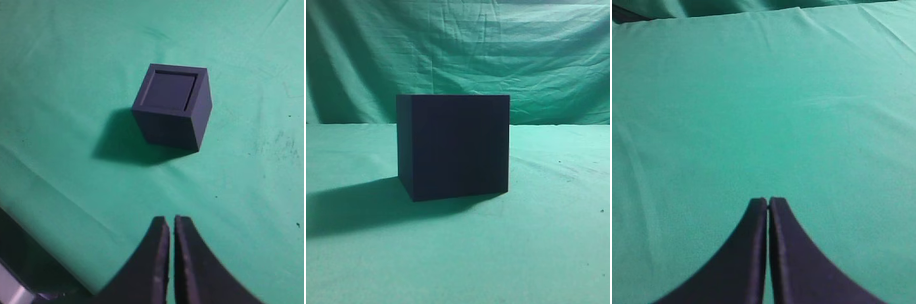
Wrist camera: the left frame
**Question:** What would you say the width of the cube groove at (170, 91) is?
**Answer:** 55 mm

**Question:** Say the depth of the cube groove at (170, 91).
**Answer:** 408 mm

